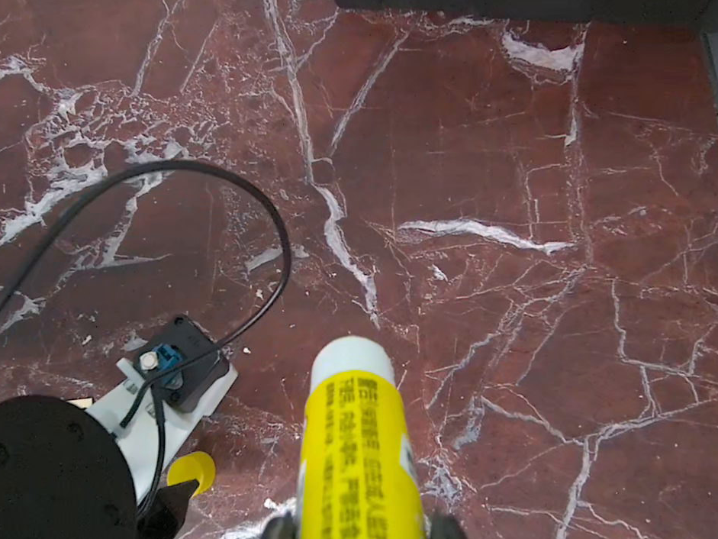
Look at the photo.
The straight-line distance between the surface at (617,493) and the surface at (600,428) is 4 centimetres.
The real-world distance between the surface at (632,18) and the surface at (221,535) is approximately 48 centimetres.
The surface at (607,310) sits 38 centimetres from the camera.
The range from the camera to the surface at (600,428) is 36 centimetres.
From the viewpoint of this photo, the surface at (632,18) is 41 centimetres away.
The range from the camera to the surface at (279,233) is 40 centimetres.
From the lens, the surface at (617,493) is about 36 centimetres away.
